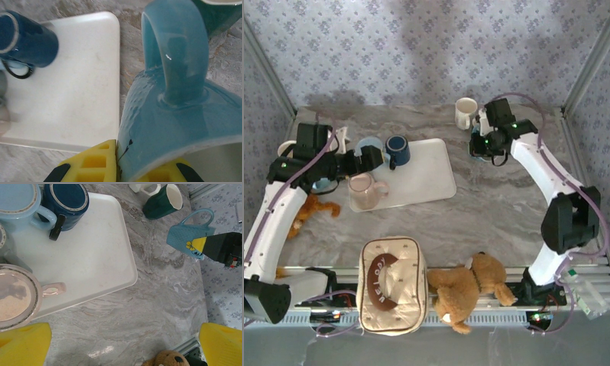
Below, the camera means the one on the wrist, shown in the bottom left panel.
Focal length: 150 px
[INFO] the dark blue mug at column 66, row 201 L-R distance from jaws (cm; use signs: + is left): 10.8
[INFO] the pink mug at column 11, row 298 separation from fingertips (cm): 16.2
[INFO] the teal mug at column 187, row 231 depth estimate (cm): 36.4
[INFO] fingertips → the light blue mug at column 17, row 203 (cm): 25.4
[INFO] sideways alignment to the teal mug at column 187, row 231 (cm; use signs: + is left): -15.4
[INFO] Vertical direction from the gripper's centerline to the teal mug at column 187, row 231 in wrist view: up
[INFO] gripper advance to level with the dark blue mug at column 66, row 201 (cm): 23.2
